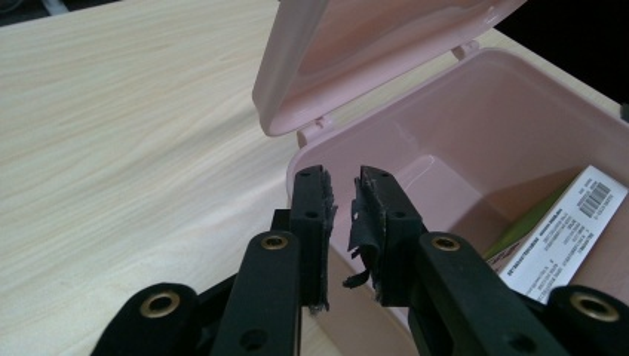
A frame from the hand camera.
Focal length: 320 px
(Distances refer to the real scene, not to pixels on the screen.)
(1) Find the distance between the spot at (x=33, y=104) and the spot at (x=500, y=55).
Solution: 41.5 cm
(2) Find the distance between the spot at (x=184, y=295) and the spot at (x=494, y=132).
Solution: 28.8 cm
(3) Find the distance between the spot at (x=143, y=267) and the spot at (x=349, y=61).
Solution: 20.7 cm
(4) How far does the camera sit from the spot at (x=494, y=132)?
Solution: 27.6 cm
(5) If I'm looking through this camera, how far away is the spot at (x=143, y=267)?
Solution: 23.9 cm
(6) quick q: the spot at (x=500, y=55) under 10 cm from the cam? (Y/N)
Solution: N
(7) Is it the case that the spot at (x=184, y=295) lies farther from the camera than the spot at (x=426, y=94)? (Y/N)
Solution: N
